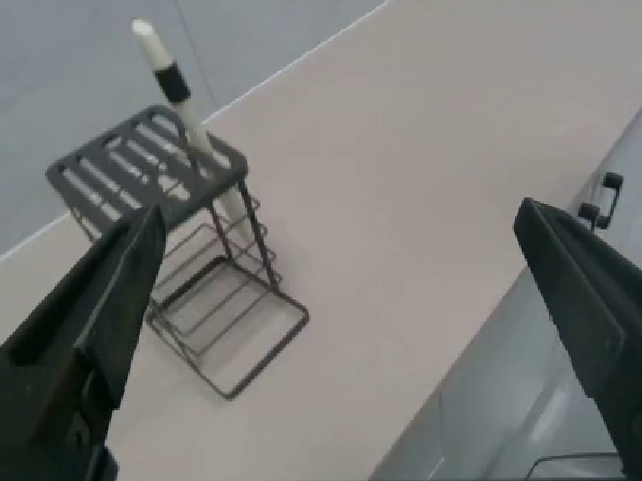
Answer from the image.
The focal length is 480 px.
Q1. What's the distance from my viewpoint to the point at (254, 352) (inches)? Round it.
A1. 18 in

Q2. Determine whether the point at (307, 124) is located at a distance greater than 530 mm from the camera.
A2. Yes

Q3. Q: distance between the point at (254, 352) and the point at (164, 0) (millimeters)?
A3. 571 mm

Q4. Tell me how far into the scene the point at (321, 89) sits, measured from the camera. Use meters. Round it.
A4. 0.84 m

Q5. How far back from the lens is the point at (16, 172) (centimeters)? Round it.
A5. 66 cm

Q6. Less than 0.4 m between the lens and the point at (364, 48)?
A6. No

